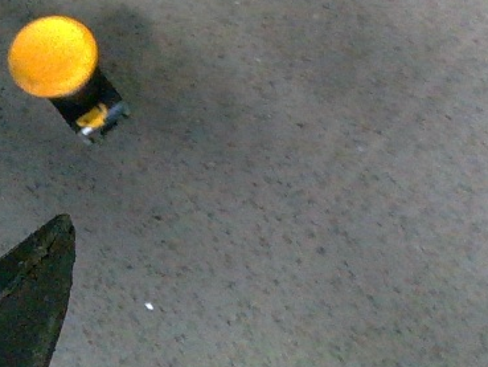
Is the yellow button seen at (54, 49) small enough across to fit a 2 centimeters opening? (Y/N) N
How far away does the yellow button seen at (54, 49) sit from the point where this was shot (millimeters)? 221
